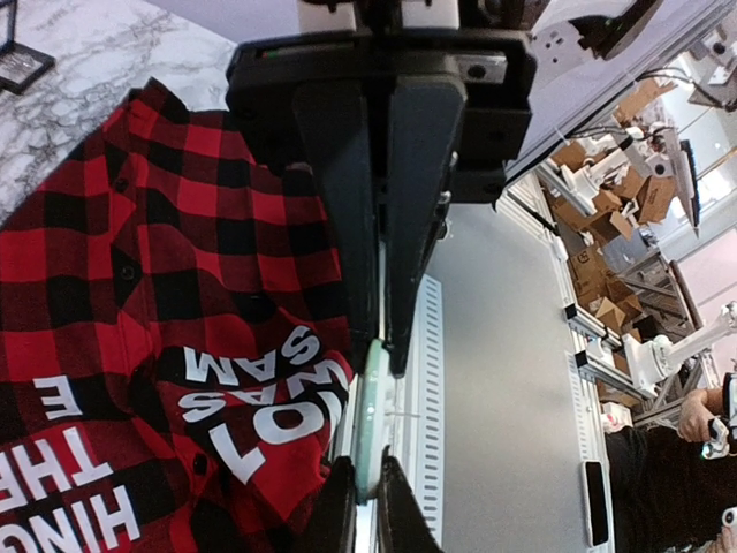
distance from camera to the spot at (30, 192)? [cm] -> ~24.7 cm.
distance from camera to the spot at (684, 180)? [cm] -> ~49.7 cm.
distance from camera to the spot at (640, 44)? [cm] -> ~49.8 cm.
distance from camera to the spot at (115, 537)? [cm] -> ~16.2 cm.
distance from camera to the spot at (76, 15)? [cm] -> ~35.6 cm.
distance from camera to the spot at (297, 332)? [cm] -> ~28.2 cm.
